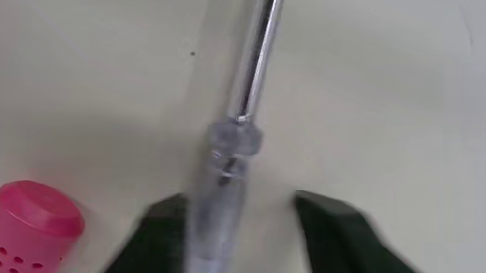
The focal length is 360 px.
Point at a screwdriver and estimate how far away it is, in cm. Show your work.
Position in the image: (217, 203)
Endpoints: (208, 132), (259, 145)
Size in the image = √((259 - 208)² + (145 - 132)²) = 53 px
Actual size ≈ 1.3 cm
Distance = focal length × actual size / size in the image = 360 × 1.3 / 53 = 8.8 cm
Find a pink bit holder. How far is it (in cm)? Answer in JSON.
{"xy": [36, 224], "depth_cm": 9.2}
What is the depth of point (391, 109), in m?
0.09
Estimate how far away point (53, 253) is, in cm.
9.7
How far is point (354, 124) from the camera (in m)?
0.09
